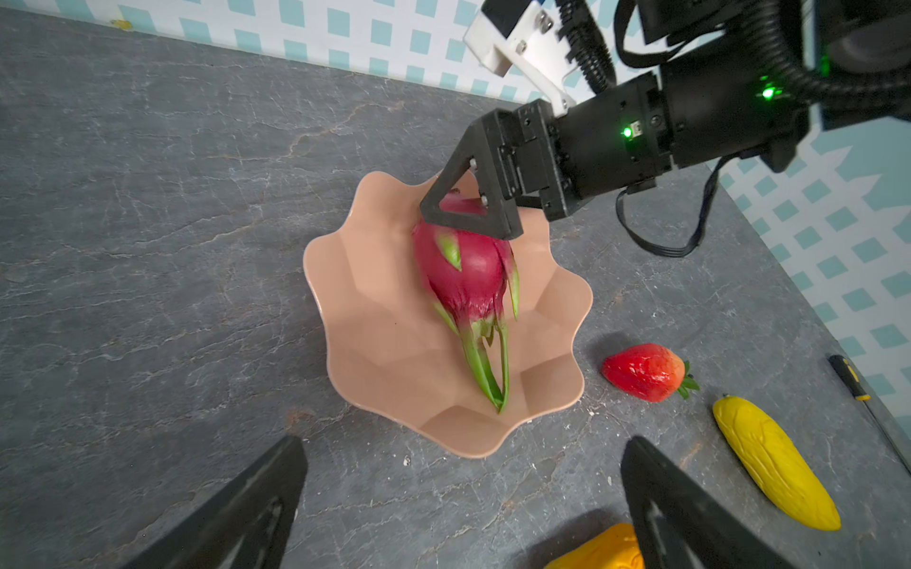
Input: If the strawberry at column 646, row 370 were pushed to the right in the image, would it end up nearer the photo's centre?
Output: no
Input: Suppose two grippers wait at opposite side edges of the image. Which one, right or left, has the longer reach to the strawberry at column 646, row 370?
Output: left
